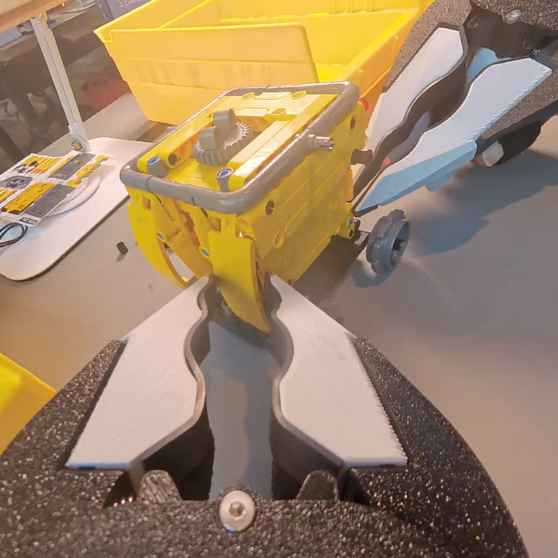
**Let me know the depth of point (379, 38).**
35.0 centimetres

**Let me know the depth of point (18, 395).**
14.0 centimetres

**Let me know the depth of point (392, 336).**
19.2 centimetres

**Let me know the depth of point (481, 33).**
19.9 centimetres

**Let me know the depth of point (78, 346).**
21.3 centimetres

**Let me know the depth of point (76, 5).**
150.6 centimetres

